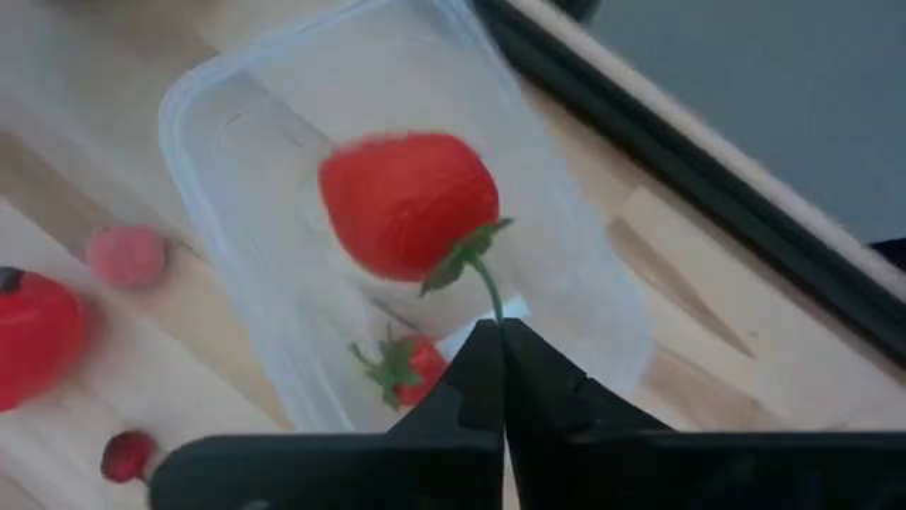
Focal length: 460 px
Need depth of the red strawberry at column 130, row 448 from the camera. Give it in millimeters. 213mm
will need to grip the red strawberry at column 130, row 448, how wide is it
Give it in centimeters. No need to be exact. 2cm
